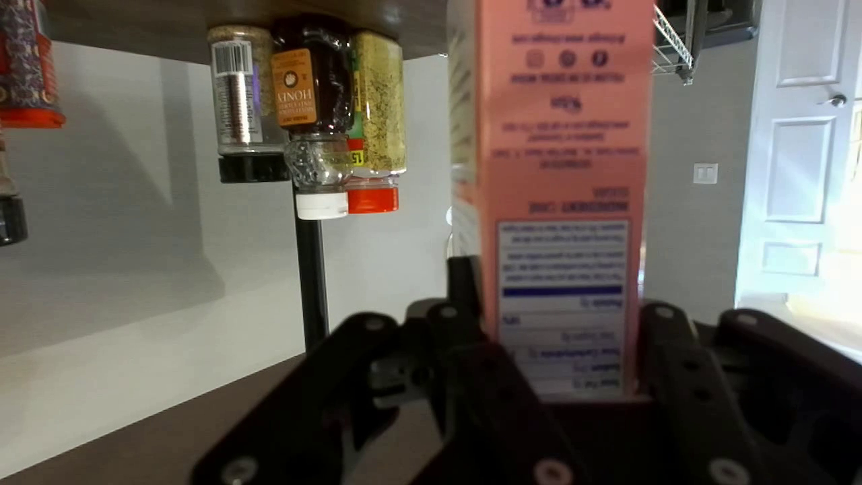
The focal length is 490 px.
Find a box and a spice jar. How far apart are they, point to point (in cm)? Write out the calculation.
Box: pixel (549, 56), depth ≈ 10.8 cm
Spice jar: pixel (240, 42), depth ≈ 36.9 cm
Gap across the image ≈ 20.2 cm
Depth gap = 36.9 - 10.8 = 26.1 cm
Distance = √(gap across the image² + depth gap²) = √(20.2² + 26.1²) = 33.0 cm
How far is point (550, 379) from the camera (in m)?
0.125
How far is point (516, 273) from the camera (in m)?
0.120
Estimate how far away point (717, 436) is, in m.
0.076
